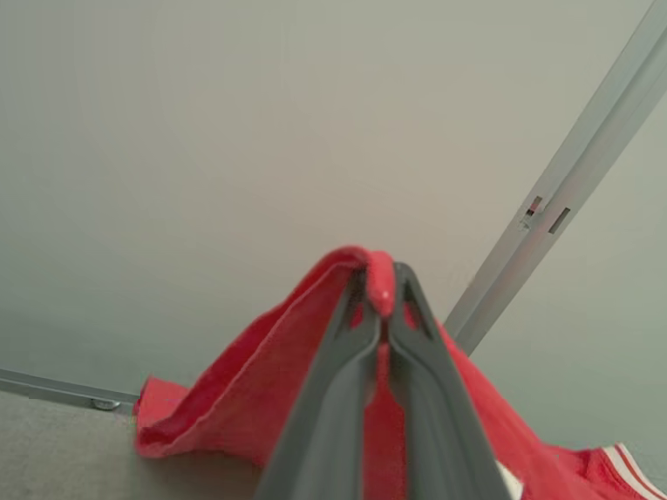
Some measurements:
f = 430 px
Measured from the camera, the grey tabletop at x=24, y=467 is 8 inches away.
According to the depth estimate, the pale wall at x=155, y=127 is 15 inches from the camera.
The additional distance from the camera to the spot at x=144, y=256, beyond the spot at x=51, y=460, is 10 inches.
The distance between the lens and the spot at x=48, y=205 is 17 inches.
